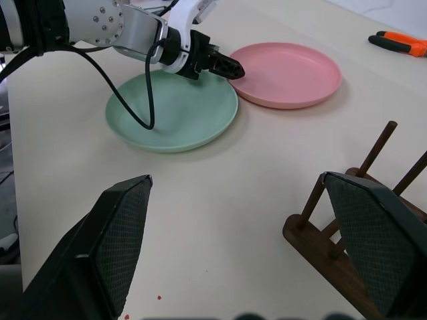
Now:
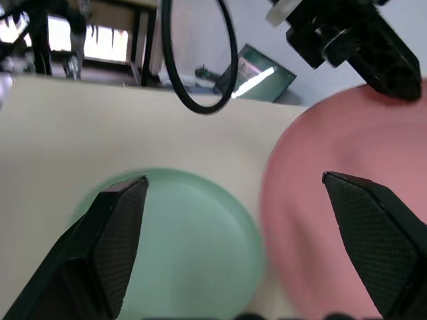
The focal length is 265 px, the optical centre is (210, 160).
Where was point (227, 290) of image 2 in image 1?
[202, 135]
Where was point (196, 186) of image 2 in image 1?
[169, 79]
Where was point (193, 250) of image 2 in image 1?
[174, 119]
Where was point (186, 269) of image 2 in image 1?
[171, 130]
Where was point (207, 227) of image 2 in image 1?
[182, 104]
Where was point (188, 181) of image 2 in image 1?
[162, 78]
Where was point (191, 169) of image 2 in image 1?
hidden
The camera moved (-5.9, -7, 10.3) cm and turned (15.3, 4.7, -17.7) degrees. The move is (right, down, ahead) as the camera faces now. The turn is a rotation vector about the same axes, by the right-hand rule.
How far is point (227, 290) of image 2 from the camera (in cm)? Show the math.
Same point in image 1: (202, 135)
Lens distortion: small
With the camera's turn undone = (202, 135) rotated by (-15.3, -4.7, 17.7) degrees = (177, 201)
Disparity in y = 201 − 290 = -89 px
Pixels from centre = 201 − 160 = 41 px
Depth = (focal length × move down − pixels from centre × move ahead) ÷ disparity = (265 × (-7) − 41 × 10.3) ÷ (-89) = (-1855 − 422.3) ÷ (-89) = -2277.3 ÷ (-89) = 25.6 cm
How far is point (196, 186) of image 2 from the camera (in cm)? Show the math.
Same point in image 1: (169, 79)
Lens distortion: small
With the camera's turn undone = (169, 79) rotated by (-15.3, -4.7, 17.7) degrees = (164, 139)
Disparity in y = 139 − 186 = -47 px
Pixels from centre = 139 − 160 = -21 px
Depth = (focal length × move down − pixels from centre × move ahead) ÷ disparity = (265 × (-7) − (-21) × 10.3) ÷ (-47) = (-1855 − (-216.3)) ÷ (-47) = -1638.7 ÷ (-47) = 34.9 cm
